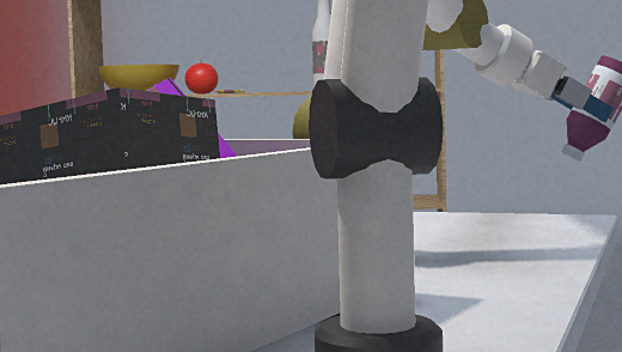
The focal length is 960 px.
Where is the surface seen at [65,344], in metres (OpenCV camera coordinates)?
(-0.117, 0.080, 0.458)

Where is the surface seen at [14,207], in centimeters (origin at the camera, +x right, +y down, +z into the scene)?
(-13.2, 1.4, 43.0)

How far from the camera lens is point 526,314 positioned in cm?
68.2

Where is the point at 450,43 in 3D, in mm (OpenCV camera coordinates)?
(179, -170, 1228)

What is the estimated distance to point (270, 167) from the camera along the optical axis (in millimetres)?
611

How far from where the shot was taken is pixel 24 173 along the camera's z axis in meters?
0.621

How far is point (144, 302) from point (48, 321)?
68mm

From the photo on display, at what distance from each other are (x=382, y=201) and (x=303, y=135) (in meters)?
0.440

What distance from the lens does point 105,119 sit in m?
0.582

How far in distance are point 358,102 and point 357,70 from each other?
0.016 metres

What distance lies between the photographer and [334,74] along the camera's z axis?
92.0 centimetres

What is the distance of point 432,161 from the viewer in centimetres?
50.1

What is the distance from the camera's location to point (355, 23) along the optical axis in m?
0.472

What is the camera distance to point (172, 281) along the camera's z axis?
20.76 inches

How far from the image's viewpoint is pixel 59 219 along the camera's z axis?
0.453 meters
